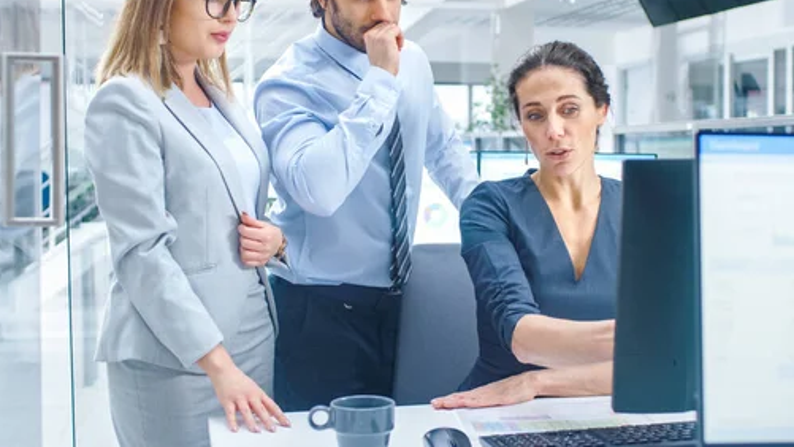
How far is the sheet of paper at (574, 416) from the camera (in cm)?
146.7
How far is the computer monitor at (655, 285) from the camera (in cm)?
113.9
